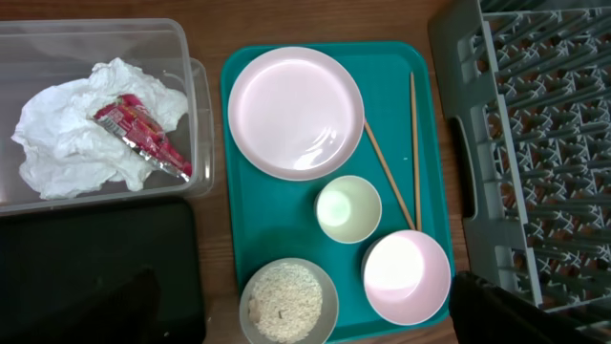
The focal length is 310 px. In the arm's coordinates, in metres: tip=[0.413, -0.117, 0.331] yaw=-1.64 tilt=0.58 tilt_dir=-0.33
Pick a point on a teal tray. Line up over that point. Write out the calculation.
Teal tray: pixel (279, 233)
Spot straight below the gripper: (264, 222)
Offset right in the image ≈ 0.021 m
Offset up in the image ≈ -0.016 m
Image right, in the arm's axes = (cos(yaw), sin(yaw)) = (cos(-1.64), sin(-1.64)) = (-0.069, -0.998)
Image up, in the arm's axes = (-sin(yaw), cos(yaw)) = (0.998, -0.069)
Move = offset right × image right + offset up × image up = 0.021 × (-0.069, -0.998) + (-0.016) × (0.998, -0.069) = (-0.017, -0.020) m
New position = tip + move = (0.413, -0.117) + (-0.017, -0.020) = (0.396, -0.137) m
Length of the move = √((-0.017)² + (-0.020)²) = 0.026 m
Already lined up (within 0.02 m)? 0.026 ≥ 0.02, so no
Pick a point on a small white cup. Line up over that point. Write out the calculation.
Small white cup: pixel (348, 204)
Spot straight below the gripper: (264, 222)
Offset right in the image ≈ 0.114 m
Offset up in the image ≈ 0.026 m
Image right, in the arm's axes = (cos(yaw), sin(yaw)) = (cos(-1.64), sin(-1.64)) = (-0.069, -0.998)
Image up, in the arm's axes = (-sin(yaw), cos(yaw)) = (0.998, -0.069)
Move = offset right × image right + offset up × image up = 0.114 × (-0.069, -0.998) + 0.026 × (0.998, -0.069) = (0.018, -0.116) m
New position = tip + move = (0.413, -0.117) + (0.018, -0.116) = (0.431, -0.233) m
Length of the move = √(0.018² + (-0.116)²) = 0.117 m
Already lined up (within 0.02 m)? 0.117 ≥ 0.02, so no
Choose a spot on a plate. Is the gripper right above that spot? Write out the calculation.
Plate: pixel (296, 110)
Spot straight below the gripper: (264, 222)
Offset right in the image ≈ 0.039 m
Offset up in the image ≈ 0.155 m
Image right, in the arm's axes = (cos(yaw), sin(yaw)) = (cos(-1.64), sin(-1.64)) = (-0.069, -0.998)
Image up, in the arm's axes = (-sin(yaw), cos(yaw)) = (0.998, -0.069)
Move = offset right × image right + offset up × image up = 0.039 × (-0.069, -0.998) + 0.155 × (0.998, -0.069) = (0.152, -0.050) m
New position = tip + move = (0.413, -0.117) + (0.152, -0.050) = (0.565, -0.167) m
Length of the move = √(0.152² + (-0.050)²) = 0.160 m
Lined up (within 0.02 m)? 0.160 ≥ 0.02, so no
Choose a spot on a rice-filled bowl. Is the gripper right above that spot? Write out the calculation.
Rice-filled bowl: pixel (289, 302)
Spot straight below the gripper: (264, 222)
Offset right in the image ≈ 0.035 m
Offset up in the image ≈ -0.103 m
Image right, in the arm's axes = (cos(yaw), sin(yaw)) = (cos(-1.64), sin(-1.64)) = (-0.069, -0.998)
Image up, in the arm's axes = (-sin(yaw), cos(yaw)) = (0.998, -0.069)
Move = offset right × image right + offset up × image up = 0.035 × (-0.069, -0.998) + (-0.103) × (0.998, -0.069) = (-0.105, -0.028) m
New position = tip + move = (0.413, -0.117) + (-0.105, -0.028) = (0.308, -0.145) m
Length of the move = √((-0.105)² + (-0.028)²) = 0.109 m
Lined up (within 0.02 m)? 0.109 ≥ 0.02, so no
